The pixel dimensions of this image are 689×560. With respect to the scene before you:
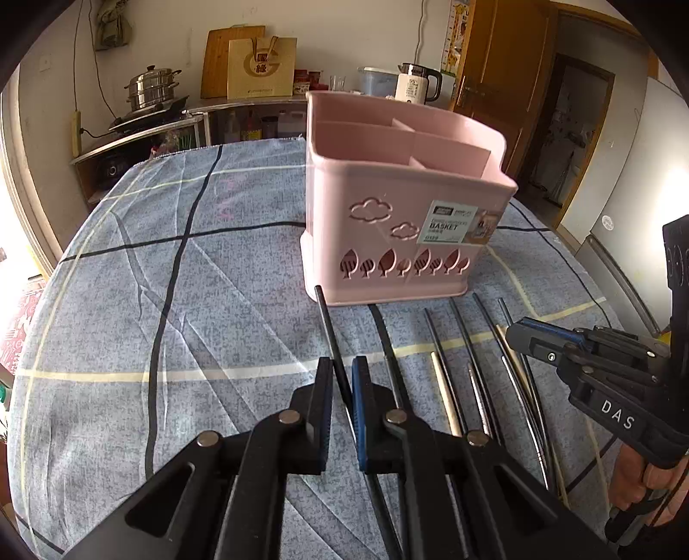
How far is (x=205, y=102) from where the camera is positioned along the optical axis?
869 millimetres

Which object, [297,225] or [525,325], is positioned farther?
[297,225]

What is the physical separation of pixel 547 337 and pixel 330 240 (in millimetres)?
147

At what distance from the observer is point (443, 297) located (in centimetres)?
21.7

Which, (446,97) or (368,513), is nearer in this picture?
(368,513)

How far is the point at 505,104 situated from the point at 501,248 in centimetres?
145.6

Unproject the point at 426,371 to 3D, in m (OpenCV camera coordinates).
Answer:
(0.058, 0.050, 0.167)

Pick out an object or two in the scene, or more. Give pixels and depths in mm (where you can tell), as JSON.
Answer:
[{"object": "cloth-covered table", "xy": [172, 259], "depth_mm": 210}, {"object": "pink divided chopstick basket", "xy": [401, 216], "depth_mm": 153}, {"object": "steel steamer pot", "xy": [153, 88]}, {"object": "black chopstick", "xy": [327, 319], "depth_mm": 184}]

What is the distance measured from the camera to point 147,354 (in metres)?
0.148

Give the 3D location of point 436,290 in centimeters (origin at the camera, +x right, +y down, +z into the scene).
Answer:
(8.0, -0.4, 21.2)

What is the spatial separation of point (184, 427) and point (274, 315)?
0.325 feet

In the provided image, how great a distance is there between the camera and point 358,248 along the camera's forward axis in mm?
169

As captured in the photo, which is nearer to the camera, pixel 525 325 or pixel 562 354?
pixel 562 354

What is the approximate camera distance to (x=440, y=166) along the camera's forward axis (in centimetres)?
17.2

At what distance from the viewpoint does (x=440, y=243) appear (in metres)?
0.175

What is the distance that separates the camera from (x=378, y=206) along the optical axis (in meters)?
0.145

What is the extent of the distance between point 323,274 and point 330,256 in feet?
0.061

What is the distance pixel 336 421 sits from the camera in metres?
0.141
